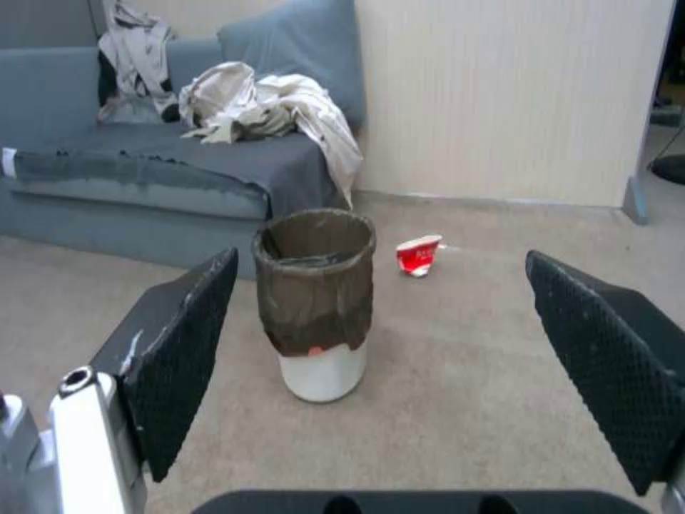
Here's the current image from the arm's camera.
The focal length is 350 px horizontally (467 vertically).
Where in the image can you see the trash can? (315, 303)
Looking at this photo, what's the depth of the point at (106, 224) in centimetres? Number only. 126.4
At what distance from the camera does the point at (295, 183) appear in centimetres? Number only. 108.9
